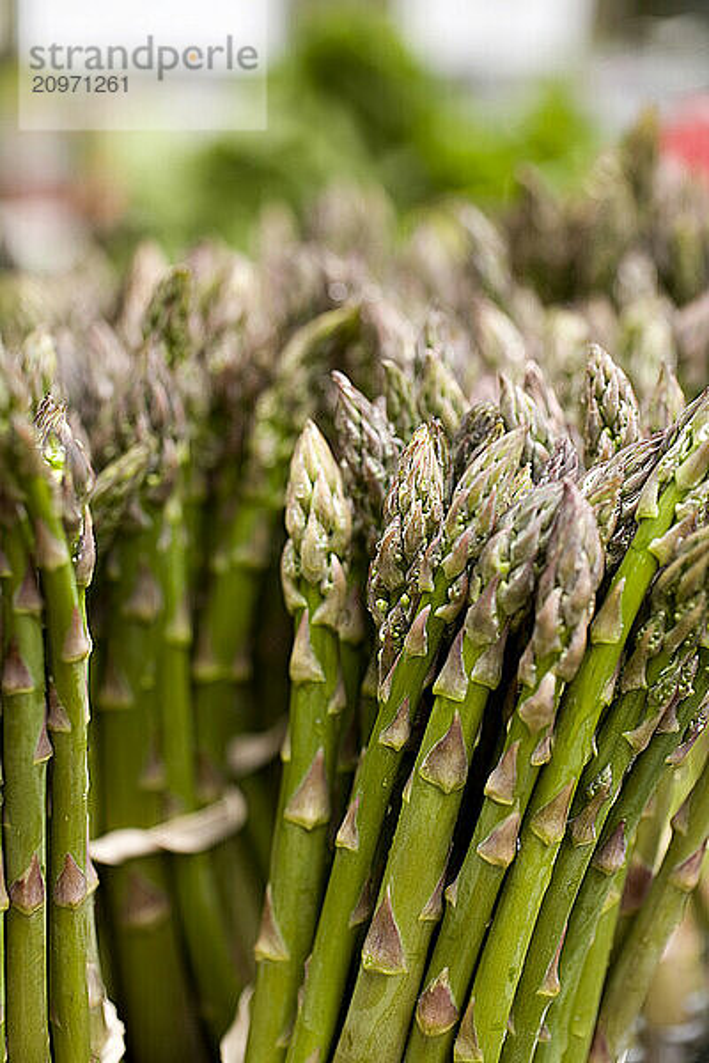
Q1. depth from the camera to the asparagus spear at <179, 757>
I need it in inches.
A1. 16.9 inches

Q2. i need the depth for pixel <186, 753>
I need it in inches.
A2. 17.0 inches

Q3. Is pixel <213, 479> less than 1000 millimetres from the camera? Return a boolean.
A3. True

